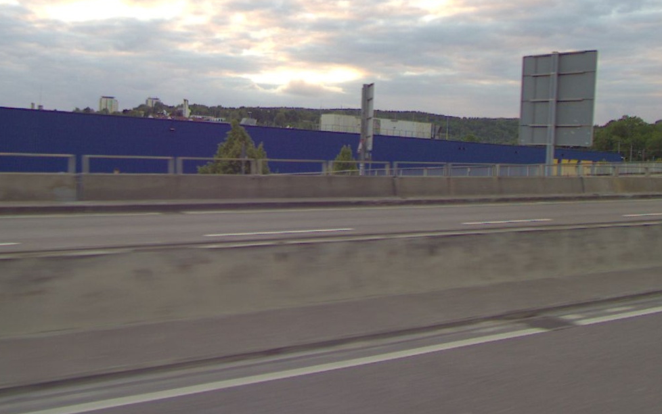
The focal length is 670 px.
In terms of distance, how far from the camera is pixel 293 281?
20.3 feet

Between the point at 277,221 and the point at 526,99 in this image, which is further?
the point at 526,99

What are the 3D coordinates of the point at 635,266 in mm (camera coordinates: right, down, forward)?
(4068, 745, 9614)

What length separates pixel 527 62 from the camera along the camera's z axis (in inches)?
1119

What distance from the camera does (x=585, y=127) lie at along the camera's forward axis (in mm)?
26594

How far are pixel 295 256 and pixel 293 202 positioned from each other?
1062cm

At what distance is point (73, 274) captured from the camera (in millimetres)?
4955

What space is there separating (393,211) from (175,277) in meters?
11.7

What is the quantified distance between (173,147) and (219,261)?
54.3m

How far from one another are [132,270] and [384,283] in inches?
106

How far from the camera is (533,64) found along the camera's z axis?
92.7 ft

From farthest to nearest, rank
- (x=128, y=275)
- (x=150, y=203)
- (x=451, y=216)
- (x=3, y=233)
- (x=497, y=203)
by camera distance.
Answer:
(x=497, y=203) > (x=451, y=216) > (x=150, y=203) > (x=3, y=233) > (x=128, y=275)

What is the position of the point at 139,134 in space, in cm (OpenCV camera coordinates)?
(-1649, -598, 5572)

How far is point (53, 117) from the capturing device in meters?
50.5

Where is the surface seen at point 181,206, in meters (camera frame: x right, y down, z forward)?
(-3.42, -0.01, 14.91)

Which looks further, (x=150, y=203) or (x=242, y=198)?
(x=242, y=198)

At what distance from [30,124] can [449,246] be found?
48997mm

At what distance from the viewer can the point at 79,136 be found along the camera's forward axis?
2052 inches

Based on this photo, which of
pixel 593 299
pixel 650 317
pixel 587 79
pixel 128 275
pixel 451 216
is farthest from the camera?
pixel 587 79

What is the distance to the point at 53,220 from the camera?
12254mm

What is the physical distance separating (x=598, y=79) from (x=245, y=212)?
56.7 ft

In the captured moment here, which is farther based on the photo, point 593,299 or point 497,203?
point 497,203

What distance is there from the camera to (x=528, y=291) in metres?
7.68
